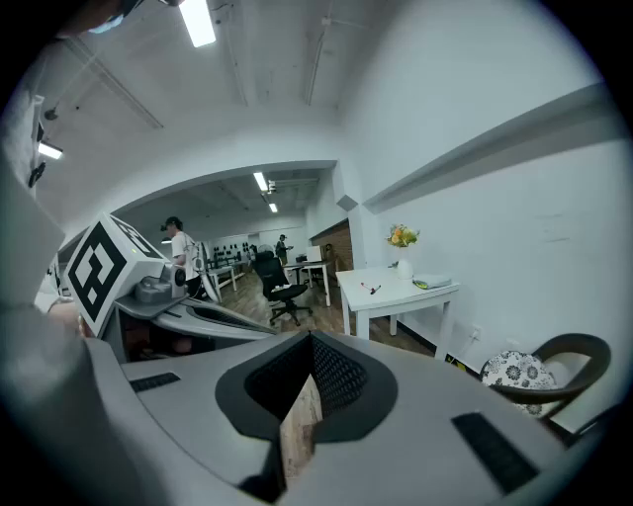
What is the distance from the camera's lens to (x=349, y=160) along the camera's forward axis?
1720mm

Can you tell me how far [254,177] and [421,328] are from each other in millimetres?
4260

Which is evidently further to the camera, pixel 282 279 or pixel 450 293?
pixel 282 279

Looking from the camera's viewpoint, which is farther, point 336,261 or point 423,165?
point 336,261

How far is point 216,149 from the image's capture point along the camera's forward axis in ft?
5.064

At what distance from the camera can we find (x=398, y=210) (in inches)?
52.23

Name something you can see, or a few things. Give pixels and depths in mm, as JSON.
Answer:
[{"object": "pouch", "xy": [433, 283], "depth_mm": 593}, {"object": "pens", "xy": [373, 290], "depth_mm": 736}]

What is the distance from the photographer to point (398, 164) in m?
0.996

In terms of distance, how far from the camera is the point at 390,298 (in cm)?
60.5

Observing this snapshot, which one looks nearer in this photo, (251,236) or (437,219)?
(437,219)

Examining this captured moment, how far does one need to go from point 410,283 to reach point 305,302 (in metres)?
2.244

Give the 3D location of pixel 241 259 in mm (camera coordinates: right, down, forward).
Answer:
(-2507, 69, 5012)

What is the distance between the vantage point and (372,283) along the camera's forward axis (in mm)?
885

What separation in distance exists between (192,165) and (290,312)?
8.297 ft

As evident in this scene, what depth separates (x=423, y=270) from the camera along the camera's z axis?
1.092 metres

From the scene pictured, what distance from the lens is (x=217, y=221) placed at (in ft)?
15.666

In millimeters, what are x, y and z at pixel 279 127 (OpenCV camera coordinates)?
(-458, -1792, 1659)

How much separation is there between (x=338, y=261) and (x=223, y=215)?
4366 millimetres
